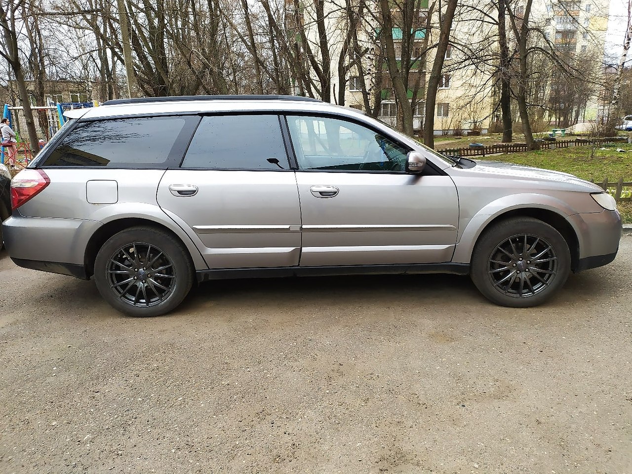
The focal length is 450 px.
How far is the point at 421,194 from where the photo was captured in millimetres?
3693

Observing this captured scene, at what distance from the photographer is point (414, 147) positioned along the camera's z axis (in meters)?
3.79

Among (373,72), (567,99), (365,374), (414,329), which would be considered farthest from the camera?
(567,99)

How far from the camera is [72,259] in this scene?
370cm

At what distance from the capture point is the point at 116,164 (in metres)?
3.69

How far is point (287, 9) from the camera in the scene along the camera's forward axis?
1316 cm

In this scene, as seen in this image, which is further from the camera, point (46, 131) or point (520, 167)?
point (46, 131)

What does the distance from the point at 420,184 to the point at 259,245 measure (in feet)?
4.64

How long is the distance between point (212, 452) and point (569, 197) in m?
3.32

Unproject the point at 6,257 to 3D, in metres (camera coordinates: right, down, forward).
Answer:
(-4.03, 0.27, 5.87)

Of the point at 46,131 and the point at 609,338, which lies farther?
the point at 46,131

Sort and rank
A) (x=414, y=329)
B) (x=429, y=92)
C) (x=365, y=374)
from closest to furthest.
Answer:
1. (x=365, y=374)
2. (x=414, y=329)
3. (x=429, y=92)

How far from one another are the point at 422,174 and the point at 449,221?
1.47 ft

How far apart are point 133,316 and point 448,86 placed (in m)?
41.0

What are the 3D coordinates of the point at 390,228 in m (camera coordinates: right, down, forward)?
(0.62, -0.07, 3.73)

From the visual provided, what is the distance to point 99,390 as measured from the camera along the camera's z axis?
2.77 metres

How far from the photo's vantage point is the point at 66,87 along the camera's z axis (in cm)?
2811

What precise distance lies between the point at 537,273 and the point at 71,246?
153 inches

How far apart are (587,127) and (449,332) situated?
31743 millimetres

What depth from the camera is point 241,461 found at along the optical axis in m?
2.17

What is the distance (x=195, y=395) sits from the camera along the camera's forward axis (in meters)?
2.71

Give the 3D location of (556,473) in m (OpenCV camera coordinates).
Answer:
(1.08, 1.07, 2.04)

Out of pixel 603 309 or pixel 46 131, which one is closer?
pixel 603 309
